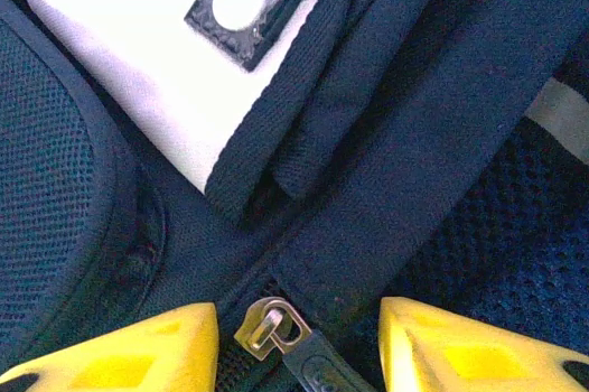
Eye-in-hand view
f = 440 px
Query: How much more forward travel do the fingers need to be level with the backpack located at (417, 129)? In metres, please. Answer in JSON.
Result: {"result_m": 0.013}
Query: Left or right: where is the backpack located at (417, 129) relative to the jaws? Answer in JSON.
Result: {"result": "right"}
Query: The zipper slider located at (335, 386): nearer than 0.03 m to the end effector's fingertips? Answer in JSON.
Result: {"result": true}
